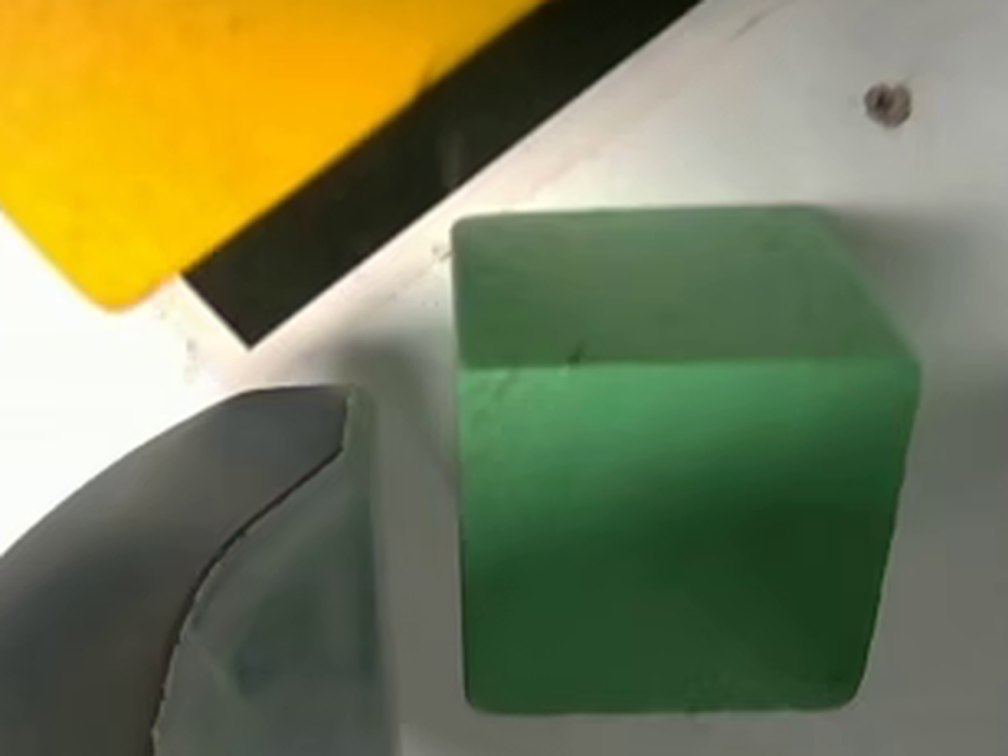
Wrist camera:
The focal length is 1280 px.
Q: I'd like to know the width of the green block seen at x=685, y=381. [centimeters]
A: Looks like 3.8 centimeters.
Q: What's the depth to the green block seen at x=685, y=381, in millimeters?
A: Somewhere near 106 millimeters.
